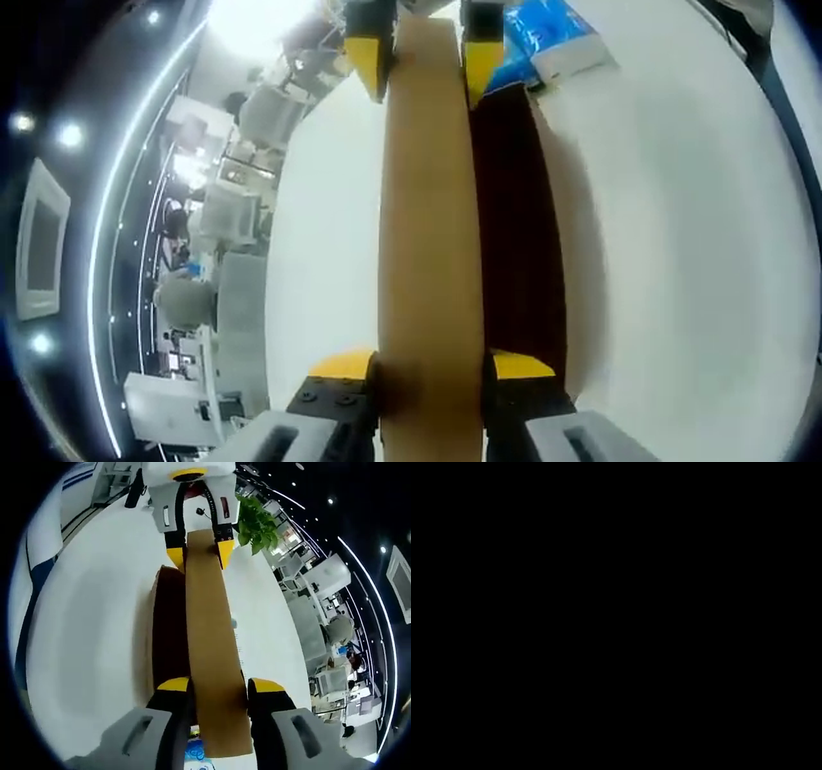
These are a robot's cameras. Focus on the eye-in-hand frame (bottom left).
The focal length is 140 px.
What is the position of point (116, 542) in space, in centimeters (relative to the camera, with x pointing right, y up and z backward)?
(-31.1, 24.8, -30.1)

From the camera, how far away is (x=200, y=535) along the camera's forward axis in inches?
7.04

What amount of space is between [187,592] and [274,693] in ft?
0.396

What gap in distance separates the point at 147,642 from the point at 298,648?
78.8 cm

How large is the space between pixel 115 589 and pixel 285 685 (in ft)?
2.254

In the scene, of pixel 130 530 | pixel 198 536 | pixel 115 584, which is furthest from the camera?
pixel 130 530

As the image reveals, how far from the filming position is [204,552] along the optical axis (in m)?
0.161

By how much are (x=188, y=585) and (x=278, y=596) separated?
829 mm

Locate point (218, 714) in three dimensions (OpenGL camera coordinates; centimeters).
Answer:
(0.4, -7.4, -8.7)

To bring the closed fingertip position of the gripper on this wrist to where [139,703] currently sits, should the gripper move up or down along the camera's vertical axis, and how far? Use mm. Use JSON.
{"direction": "down", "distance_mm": 106}

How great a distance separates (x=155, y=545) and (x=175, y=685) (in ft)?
1.522

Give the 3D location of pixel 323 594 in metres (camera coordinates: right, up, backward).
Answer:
(3.941, 0.919, -3.637)

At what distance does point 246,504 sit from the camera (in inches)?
16.54

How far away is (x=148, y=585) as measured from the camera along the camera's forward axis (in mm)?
318

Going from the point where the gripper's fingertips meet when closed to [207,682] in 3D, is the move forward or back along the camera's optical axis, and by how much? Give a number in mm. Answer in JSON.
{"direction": "back", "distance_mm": 29}

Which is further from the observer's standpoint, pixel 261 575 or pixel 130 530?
pixel 261 575

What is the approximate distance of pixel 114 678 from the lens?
18.9 cm

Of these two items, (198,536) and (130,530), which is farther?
(130,530)

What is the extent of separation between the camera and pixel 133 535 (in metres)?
0.353

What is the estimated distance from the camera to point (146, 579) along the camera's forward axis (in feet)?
1.057

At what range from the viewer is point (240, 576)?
622 mm

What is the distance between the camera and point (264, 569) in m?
0.901

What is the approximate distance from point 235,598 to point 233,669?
0.427 m

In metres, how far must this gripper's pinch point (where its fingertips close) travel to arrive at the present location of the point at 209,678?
0.032

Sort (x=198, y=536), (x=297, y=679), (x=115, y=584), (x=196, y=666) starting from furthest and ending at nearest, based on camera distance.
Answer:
(x=297, y=679)
(x=115, y=584)
(x=198, y=536)
(x=196, y=666)

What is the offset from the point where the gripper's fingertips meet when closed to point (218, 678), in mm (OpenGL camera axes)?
(-7, 10, 28)

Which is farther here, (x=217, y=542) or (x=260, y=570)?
(x=260, y=570)
